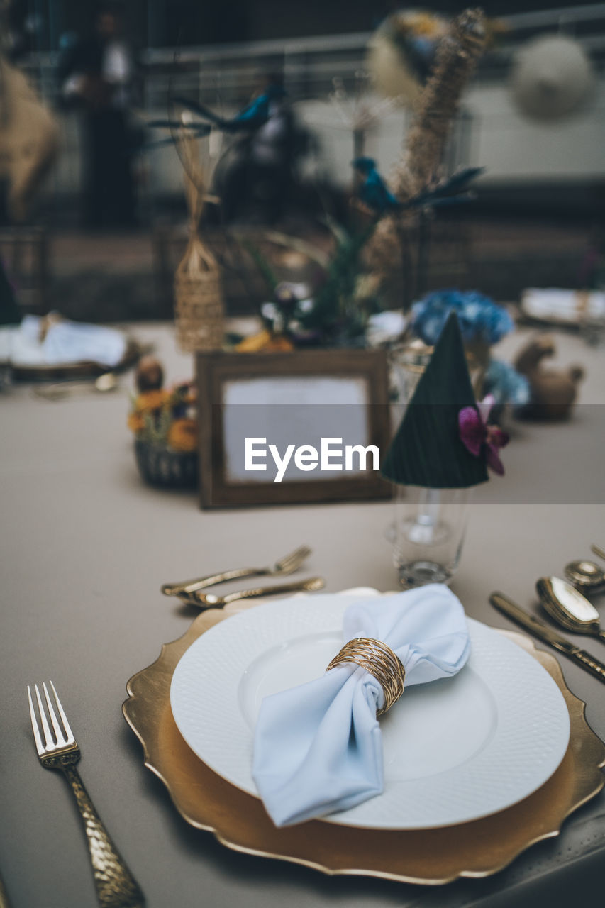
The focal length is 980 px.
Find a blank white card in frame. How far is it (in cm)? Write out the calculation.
Location: (294, 422)
Edges: (223, 430), (367, 415)
Size in the image = √((367 - 223)² + (430 - 415)²) = 145 px
True size ≈ 14.9 cm
Depth = focal length × true size / size in the image = 980 × 14.9 / 145 = 100.7 cm
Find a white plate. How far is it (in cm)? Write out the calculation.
Location: (420, 733)
Edges: (175, 670), (562, 755)
Size in the image = √((562 - 175)² + (755 - 670)²) = 396 px
True size ≈ 25.7 cm
Depth = focal length × true size / size in the image = 980 × 25.7 / 396 = 63.6 cm
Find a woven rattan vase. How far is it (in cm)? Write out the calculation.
Location: (196, 269)
Edges: (191, 136), (201, 350)
Size in the image = √((201 - 191)² + (350 - 136)²) = 214 px
True size ≈ 28.0 cm
Depth = focal length × true size / size in the image = 980 × 28.0 / 214 = 128.2 cm
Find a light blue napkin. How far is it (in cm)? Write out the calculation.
Location: (345, 706)
Edges: (267, 811), (449, 589)
Size in the image = √((449 - 267)² + (811 - 589)²) = 287 px
True size ≈ 17.8 cm
Depth = focal length × true size / size in the image = 980 × 17.8 / 287 = 60.8 cm
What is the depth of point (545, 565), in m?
0.874
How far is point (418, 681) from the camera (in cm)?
66.1
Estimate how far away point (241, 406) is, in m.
0.998
